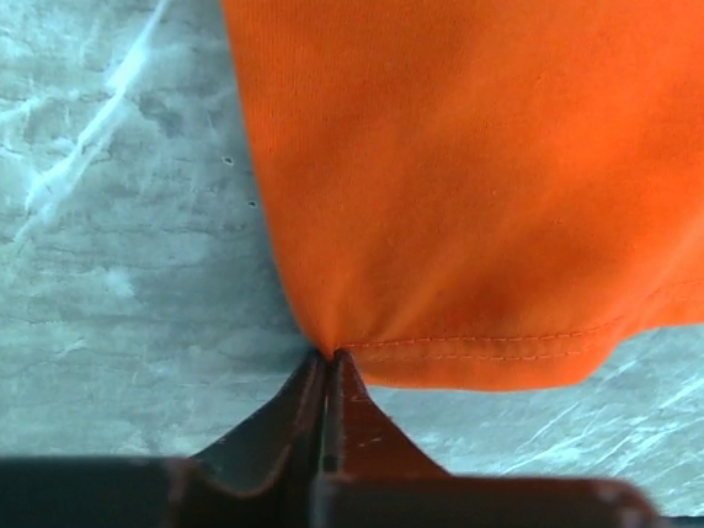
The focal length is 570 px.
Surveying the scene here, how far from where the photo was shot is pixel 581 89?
0.11m

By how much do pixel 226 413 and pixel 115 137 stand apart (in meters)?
0.09

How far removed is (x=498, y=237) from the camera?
0.13 meters

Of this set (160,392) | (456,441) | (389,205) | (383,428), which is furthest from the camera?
(456,441)

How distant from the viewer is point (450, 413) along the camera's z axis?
17.8cm

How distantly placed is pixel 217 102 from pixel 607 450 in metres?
0.19

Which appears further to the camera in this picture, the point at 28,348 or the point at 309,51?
the point at 28,348

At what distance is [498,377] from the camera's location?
6.20 inches

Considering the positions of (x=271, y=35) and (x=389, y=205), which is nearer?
(x=271, y=35)

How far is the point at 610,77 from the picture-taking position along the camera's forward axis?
0.350 ft

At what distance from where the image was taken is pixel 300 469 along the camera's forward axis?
0.07 m

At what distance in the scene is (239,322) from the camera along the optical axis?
0.14 metres

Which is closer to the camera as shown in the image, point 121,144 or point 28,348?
point 121,144

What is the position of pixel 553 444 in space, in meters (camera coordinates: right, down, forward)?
(0.073, 0.066, 0.204)

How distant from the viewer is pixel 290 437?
0.09 m

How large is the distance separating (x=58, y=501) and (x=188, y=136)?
8.1 cm

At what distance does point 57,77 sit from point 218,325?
6.3cm

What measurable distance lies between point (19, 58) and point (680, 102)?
0.388ft

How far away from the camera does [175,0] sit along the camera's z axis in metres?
0.09

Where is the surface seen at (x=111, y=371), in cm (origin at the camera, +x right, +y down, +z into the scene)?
(-5.9, 2.7, 13.9)

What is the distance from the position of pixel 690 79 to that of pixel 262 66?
81 mm

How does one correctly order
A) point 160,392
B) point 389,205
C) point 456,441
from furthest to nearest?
point 456,441 > point 160,392 > point 389,205

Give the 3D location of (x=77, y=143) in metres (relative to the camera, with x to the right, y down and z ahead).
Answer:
(-0.048, -0.021, 0.100)
